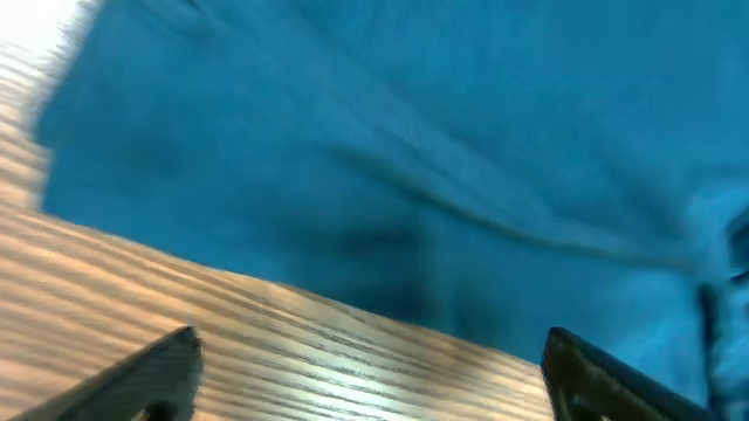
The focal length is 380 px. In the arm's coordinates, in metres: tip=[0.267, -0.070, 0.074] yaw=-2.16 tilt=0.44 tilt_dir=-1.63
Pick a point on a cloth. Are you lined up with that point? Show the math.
Cloth: at (459, 163)
Spot straight below the gripper: (300, 241)
Offset right in the picture ≈ 0.082 m
Offset up in the picture ≈ 0.033 m
Picture right, in the arm's axes = (cos(yaw), sin(yaw)) = (cos(-2.16), sin(-2.16)) = (-0.556, -0.831)
Picture up, in the arm's axes = (-sin(yaw), cos(yaw)) = (0.831, -0.556)
Move = offset right × picture right + offset up × picture up = 0.082 × (-0.556, -0.831) + 0.033 × (0.831, -0.556) = (-0.018, -0.086) m
Target = tip + move = (0.267, -0.070) + (-0.018, -0.086) = (0.249, -0.156) m
Distance to move = √((-0.018)² + (-0.086)²) = 0.088 m
Lined up (within 0.02 m)? 0.088 ≥ 0.02, so no
